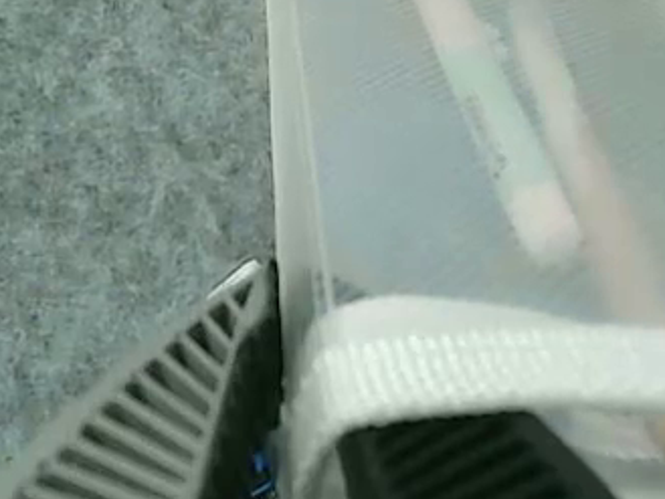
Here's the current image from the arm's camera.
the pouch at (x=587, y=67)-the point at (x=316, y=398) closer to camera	point at (x=316, y=398)
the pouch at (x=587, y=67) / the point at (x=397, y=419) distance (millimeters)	189
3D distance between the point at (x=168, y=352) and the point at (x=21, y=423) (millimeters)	166
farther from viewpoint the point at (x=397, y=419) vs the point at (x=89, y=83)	point at (x=89, y=83)
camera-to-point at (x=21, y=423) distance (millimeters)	256
